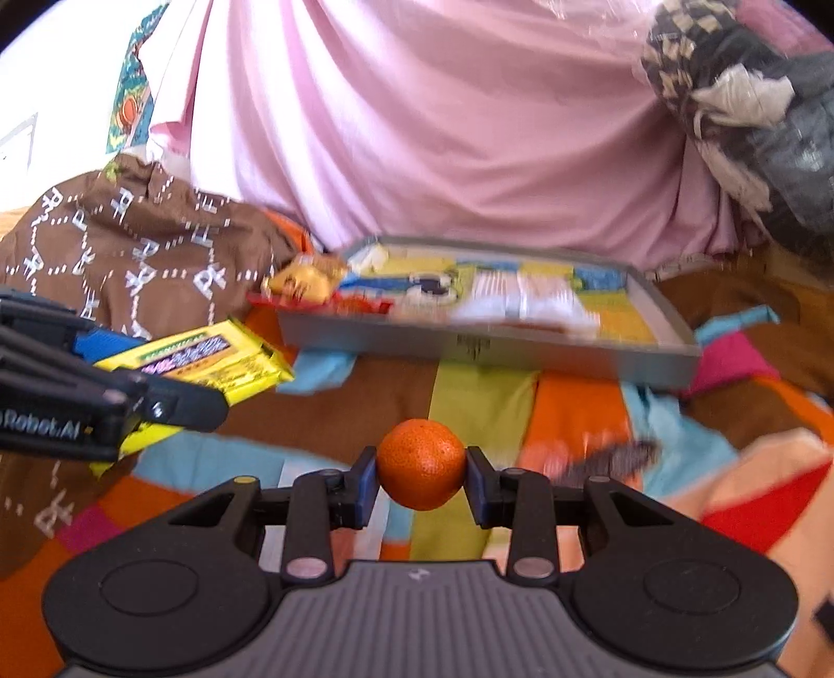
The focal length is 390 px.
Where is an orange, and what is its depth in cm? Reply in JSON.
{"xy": [421, 460], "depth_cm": 12.8}
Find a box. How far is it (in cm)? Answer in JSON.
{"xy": [664, 363], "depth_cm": 24.6}
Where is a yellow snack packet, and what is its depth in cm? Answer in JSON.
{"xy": [221, 356], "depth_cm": 16.1}
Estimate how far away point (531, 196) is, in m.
0.462
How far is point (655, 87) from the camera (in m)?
0.319
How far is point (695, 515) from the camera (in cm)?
16.1
